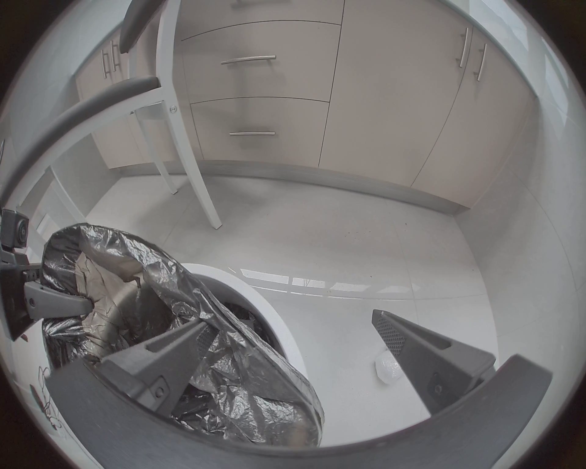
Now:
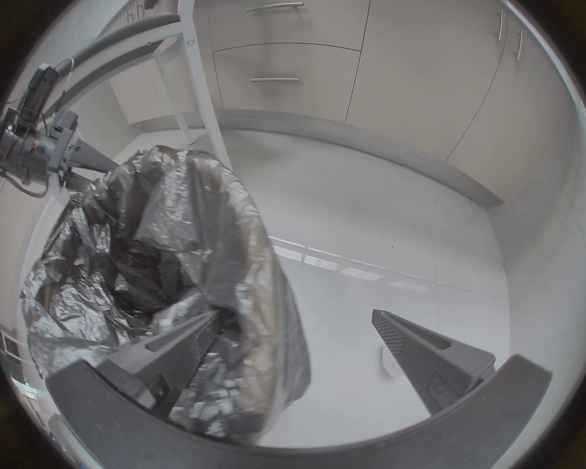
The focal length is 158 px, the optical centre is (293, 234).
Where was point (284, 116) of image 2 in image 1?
[261, 163]
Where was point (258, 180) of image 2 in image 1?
[247, 231]
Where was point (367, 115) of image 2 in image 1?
[337, 159]
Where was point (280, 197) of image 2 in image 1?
[269, 247]
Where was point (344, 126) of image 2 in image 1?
[317, 168]
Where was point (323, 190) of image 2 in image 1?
[305, 234]
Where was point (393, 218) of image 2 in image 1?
[369, 249]
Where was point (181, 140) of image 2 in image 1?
[163, 189]
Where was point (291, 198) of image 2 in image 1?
[278, 247]
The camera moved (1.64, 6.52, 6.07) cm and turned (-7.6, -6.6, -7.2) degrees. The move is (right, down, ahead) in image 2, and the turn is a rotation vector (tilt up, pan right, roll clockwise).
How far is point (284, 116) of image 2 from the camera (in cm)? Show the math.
Match in image 1: (261, 163)
Lens distortion: too large to triangulate
Depth by eye ≈ 50.9 cm
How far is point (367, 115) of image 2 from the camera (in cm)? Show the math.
Match in image 1: (337, 159)
Lens distortion: too large to triangulate
Depth by eye ≈ 38.3 cm
